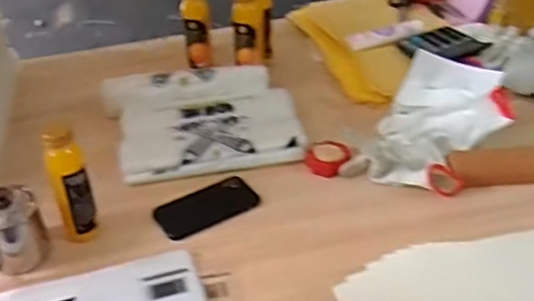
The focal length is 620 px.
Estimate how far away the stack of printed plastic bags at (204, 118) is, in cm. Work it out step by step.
Endpoints: (118, 150), (301, 124)
Actual size ≈ 31.1 cm
Size in pixels = √((301 − 118)² + (150 − 124)²) = 185 px
Distance = focal length × actual size ÷ size in pixels = 620 × 31.1 ÷ 185 = 104.2 cm
